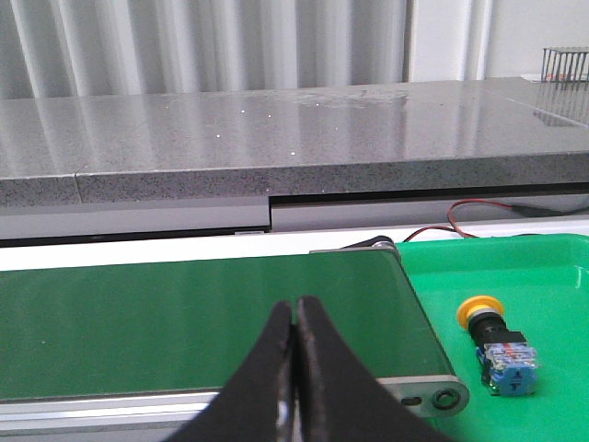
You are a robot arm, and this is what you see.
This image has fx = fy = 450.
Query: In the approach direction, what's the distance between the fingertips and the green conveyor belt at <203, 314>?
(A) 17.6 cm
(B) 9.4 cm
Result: A
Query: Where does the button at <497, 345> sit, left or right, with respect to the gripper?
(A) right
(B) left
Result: A
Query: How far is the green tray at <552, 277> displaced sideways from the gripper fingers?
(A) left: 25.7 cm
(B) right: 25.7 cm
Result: B
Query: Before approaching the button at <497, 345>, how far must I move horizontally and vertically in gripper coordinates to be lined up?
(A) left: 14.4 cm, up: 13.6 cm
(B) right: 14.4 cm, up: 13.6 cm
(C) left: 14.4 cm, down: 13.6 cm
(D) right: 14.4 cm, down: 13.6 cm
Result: D
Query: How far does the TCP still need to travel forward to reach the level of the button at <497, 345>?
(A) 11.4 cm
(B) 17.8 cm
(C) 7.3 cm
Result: B
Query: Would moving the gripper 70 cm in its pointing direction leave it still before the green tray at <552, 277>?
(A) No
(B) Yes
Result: A
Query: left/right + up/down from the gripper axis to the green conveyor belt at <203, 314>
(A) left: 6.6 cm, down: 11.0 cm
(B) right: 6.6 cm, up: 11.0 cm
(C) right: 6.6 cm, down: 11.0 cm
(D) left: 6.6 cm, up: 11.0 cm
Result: A
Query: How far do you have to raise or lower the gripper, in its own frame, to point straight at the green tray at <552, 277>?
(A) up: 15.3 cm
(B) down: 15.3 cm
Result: B
